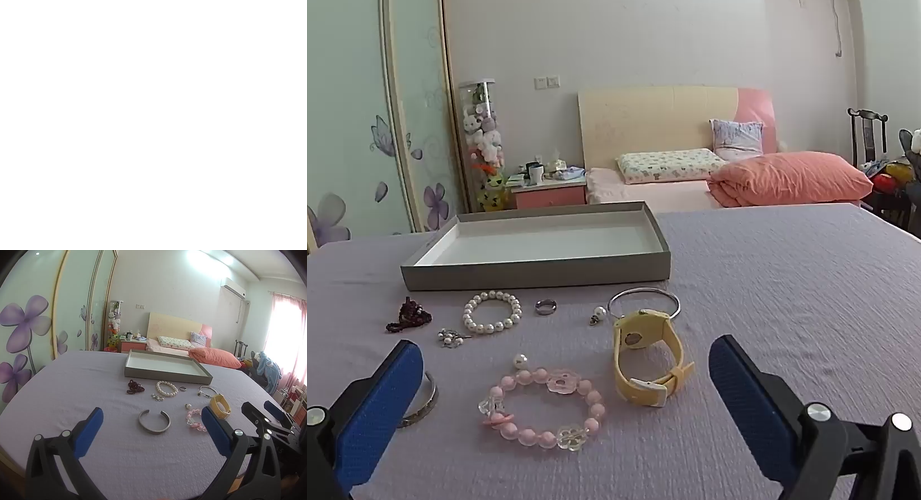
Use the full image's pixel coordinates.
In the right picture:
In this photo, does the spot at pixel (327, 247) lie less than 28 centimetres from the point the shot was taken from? No.
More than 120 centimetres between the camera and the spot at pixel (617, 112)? Yes.
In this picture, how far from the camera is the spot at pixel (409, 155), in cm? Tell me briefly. The spot at pixel (409, 155) sits about 145 centimetres away.
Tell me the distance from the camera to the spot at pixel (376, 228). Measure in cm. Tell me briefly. 120 centimetres or so.
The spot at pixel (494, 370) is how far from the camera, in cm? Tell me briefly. 26 centimetres, roughly.
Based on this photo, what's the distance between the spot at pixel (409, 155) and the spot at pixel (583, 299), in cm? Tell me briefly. The distance is about 155 centimetres.
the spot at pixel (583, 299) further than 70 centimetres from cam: No.
